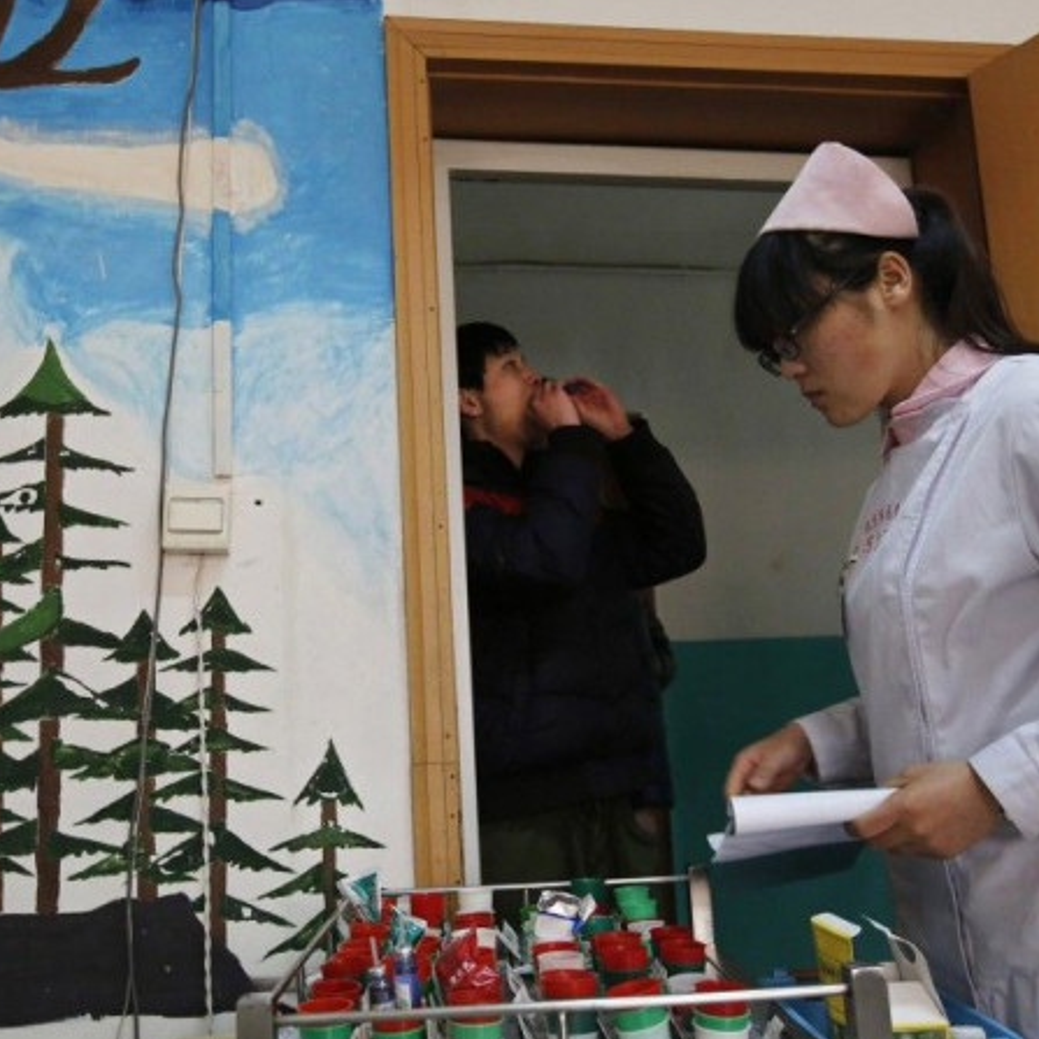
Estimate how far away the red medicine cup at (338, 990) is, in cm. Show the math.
Edge pixels: (309, 987), (363, 991)
Real size ≈ 3.7 cm
Apparent size = sqrt((363 - 309)^2 + (991 - 987)^2) = 54 px
Focal length ≈ 1120 px
Distance from the camera = focal length * real size / apparent size = 1120 * 3.7 / 54 = 76.7 cm
